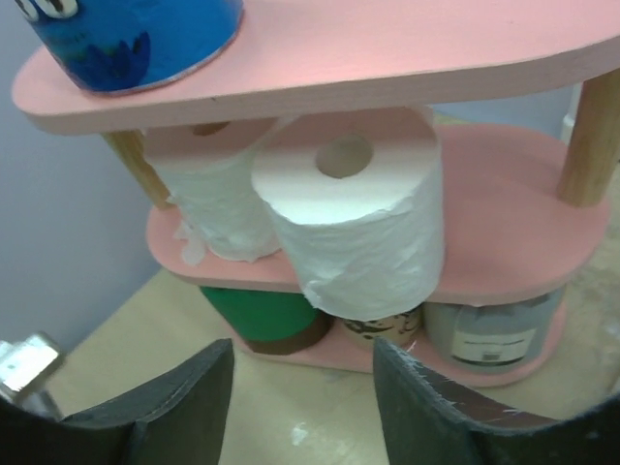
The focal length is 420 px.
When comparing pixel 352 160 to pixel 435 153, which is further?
pixel 352 160

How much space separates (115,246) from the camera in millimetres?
602

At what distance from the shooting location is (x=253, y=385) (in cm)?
49.1

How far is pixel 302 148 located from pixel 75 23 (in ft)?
0.435

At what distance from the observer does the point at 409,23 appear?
7.67 inches

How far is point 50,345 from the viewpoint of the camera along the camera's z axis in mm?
303

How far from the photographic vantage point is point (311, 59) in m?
0.198

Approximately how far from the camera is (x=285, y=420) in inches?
17.91

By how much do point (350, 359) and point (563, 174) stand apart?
28.0cm

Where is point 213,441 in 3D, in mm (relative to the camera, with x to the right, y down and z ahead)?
(-26, 56, 111)

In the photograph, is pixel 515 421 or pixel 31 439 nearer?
pixel 31 439

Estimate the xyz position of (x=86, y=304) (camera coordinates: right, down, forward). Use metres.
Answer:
(-0.325, 0.105, 0.605)

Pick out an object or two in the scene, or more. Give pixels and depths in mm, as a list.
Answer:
- bare white paper roll (356, 208): 216 mm

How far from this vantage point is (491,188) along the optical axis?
1.094 feet

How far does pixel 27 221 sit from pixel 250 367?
1.062ft

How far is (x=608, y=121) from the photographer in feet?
0.810

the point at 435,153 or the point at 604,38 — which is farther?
the point at 435,153

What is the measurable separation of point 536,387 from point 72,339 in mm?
607
